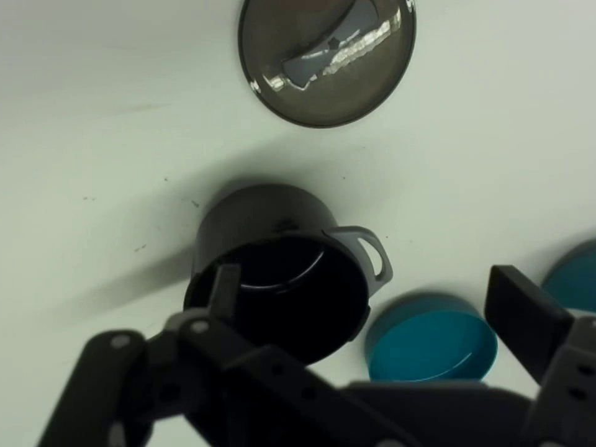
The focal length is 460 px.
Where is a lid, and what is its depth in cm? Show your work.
Pixel: (327, 99)
Opposite edges: (241, 64), (408, 64)
Size in the image = 408 - 241 = 167 px
Physical size ≈ 11.1 cm
Depth = focal length · physical size / size in the image = 460 · 11.1 / 167 = 30.6 cm
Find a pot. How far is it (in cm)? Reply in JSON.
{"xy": [259, 212], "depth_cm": 29.2}
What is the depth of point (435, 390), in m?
0.10
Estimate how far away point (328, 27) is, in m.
0.29
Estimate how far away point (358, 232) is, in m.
0.28
